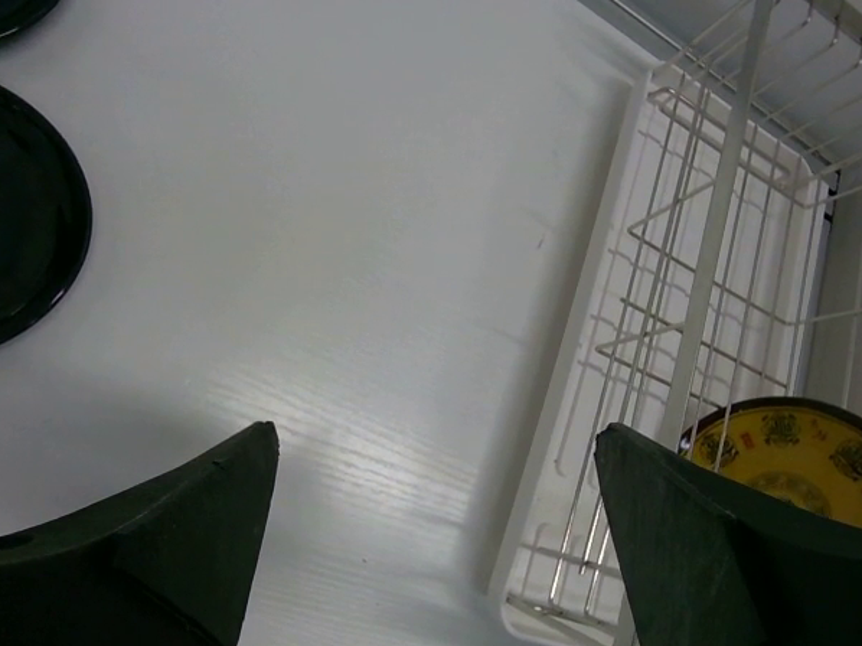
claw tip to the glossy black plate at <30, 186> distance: 269 mm
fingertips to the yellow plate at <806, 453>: 305 mm
